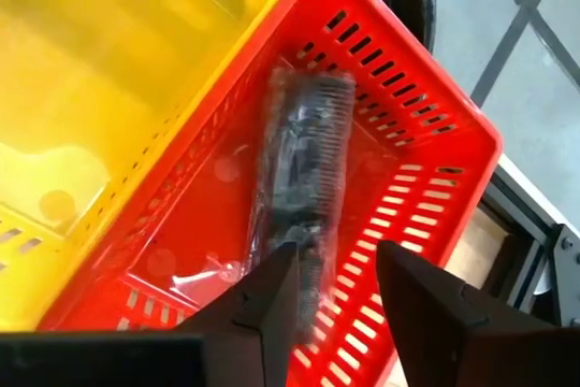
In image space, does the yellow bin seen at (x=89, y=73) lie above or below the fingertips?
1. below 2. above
2
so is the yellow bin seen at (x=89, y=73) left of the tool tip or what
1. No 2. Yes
2
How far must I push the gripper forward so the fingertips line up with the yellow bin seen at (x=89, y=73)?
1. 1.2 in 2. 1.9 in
2
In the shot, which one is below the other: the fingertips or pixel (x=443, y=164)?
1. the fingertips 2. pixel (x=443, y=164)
1
